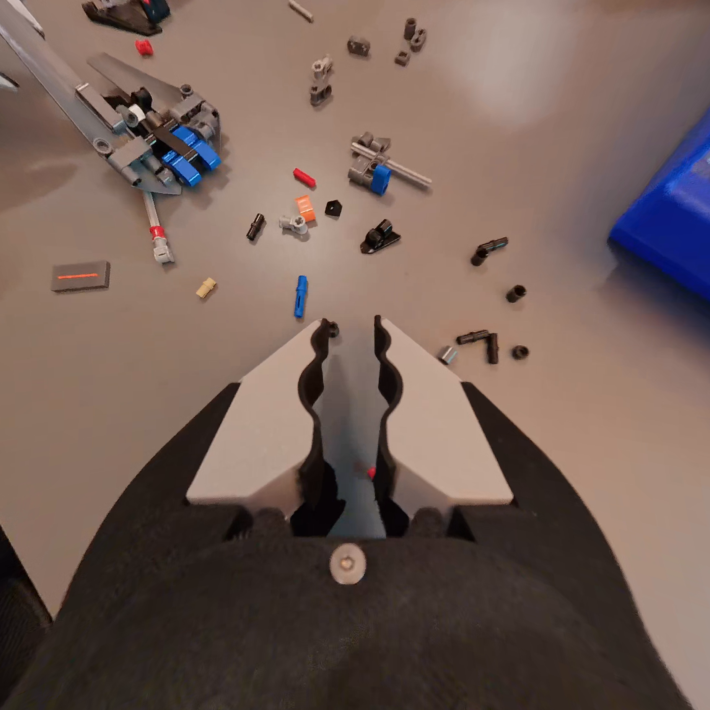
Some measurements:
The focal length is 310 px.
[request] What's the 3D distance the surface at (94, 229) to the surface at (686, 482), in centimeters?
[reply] 35.4 centimeters.
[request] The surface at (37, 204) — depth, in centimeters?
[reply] 19.4 centimeters.
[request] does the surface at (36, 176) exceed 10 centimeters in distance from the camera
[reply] Yes.
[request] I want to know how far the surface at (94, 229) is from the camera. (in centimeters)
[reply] 18.9 centimeters.
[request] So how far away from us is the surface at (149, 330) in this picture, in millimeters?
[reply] 176 millimeters.
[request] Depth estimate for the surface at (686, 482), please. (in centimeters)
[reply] 15.2 centimeters.
